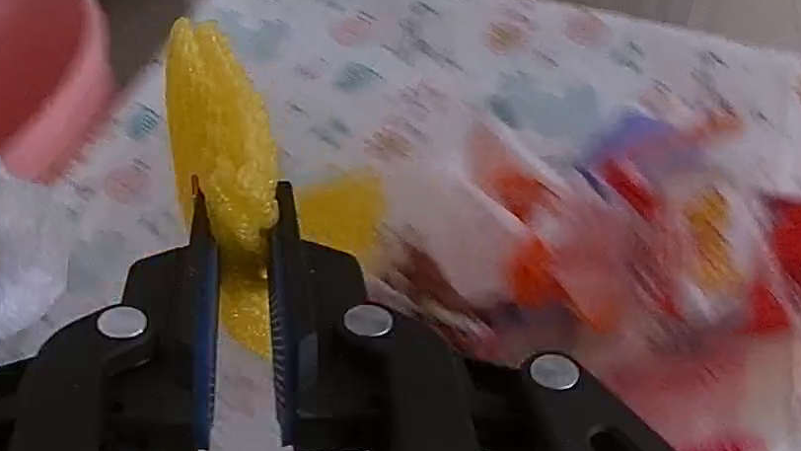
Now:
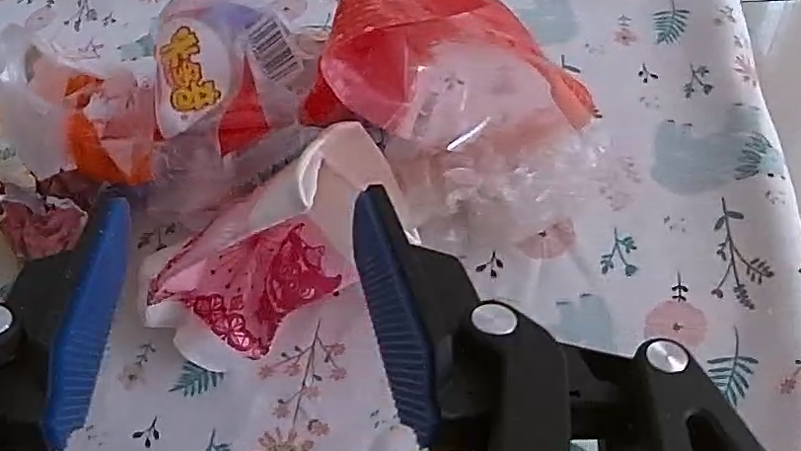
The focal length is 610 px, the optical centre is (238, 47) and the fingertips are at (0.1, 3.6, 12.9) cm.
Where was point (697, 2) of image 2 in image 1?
out of view
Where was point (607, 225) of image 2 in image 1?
out of view
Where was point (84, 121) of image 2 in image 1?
[536, 243]
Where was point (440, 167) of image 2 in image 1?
out of view
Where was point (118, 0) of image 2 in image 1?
[461, 40]
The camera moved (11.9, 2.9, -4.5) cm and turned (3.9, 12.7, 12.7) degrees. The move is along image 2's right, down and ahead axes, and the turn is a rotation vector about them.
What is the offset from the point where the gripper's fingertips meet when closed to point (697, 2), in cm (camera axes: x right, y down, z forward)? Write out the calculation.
In image 1: out of view, so can't triangulate
Depth by eye: about 23.0 cm
Right of the camera: about 22.0 cm
Down from the camera: about -2.2 cm
From the fingertips = (right, down, depth) - fingertips = (22.0, -2.2, 23.0) - (0.1, 3.6, 12.9) = (21.9, -5.8, 10.1) cm
Between the fingers? no
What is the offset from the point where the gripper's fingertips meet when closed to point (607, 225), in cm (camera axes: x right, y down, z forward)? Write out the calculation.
In image 1: out of view, so can't triangulate
Depth by eye: about 18.2 cm
Right of the camera: about 13.2 cm
Down from the camera: about 6.4 cm
From the fingertips = (right, down, depth) - fingertips = (13.2, 6.4, 18.2) - (0.1, 3.6, 12.9) = (13.1, 2.8, 5.3) cm
Between the fingers? no
